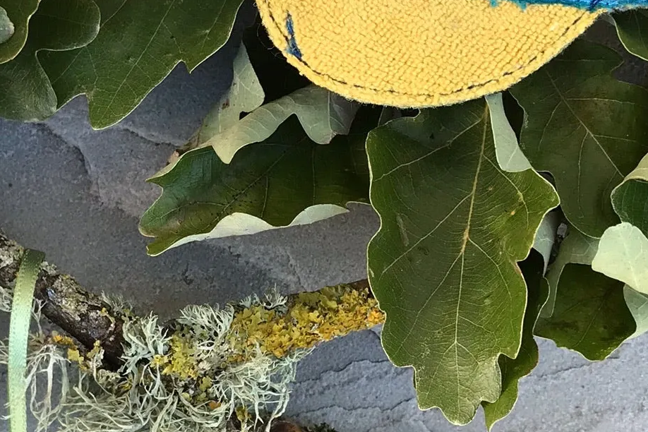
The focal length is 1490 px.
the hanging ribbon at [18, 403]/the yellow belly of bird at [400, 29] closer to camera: yellow belly of bird
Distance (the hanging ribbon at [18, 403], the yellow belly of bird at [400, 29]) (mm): 123
